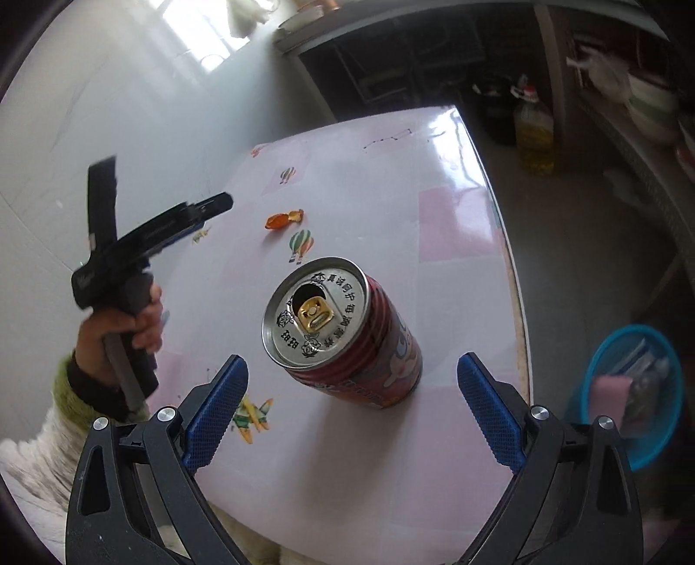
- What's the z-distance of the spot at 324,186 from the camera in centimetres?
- Somewhere near 34.6 centimeters.
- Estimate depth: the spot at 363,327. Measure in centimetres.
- The spot at 363,327 sits about 10.9 centimeters away.
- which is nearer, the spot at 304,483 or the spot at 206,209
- Going with the spot at 304,483.
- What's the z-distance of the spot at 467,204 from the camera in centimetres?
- Roughly 22.4 centimeters from the viewpoint.
